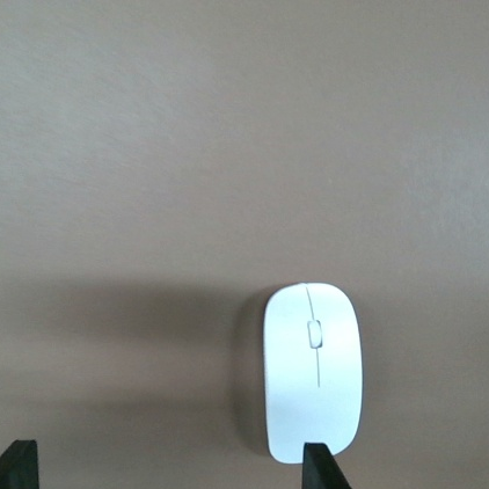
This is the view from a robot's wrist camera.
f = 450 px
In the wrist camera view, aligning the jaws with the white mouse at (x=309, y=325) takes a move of 7.3 cm to the right and 3.0 cm up.
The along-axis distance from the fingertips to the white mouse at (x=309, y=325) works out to 9.5 cm.
